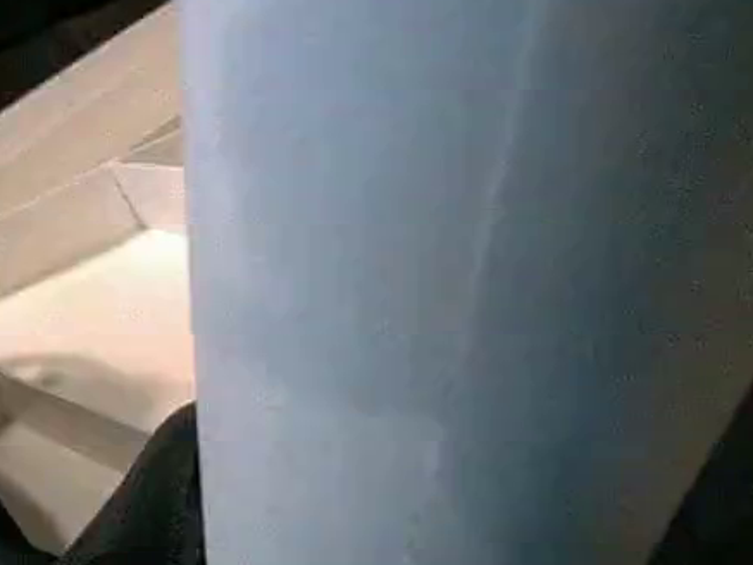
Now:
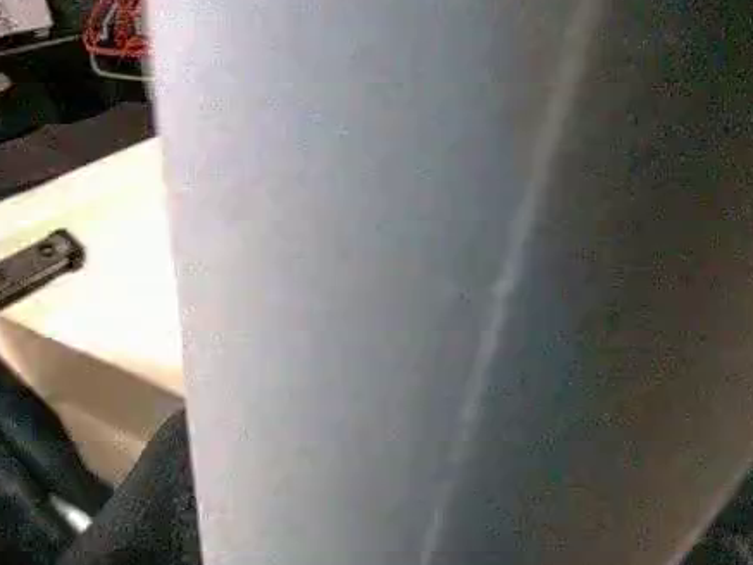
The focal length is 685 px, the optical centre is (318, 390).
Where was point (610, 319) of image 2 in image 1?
moved
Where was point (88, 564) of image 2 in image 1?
on the gripper
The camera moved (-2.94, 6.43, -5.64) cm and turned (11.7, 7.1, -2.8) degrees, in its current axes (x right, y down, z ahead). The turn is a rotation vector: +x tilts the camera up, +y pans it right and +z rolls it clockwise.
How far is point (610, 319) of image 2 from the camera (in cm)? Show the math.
Match in image 1: it moved, so can't triangulate
Estimated depth ≈ 4.2 cm
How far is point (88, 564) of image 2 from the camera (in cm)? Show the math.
Match in image 1: it moves with the camera, so can't triangulate
Estimated depth ≈ 7.4 cm
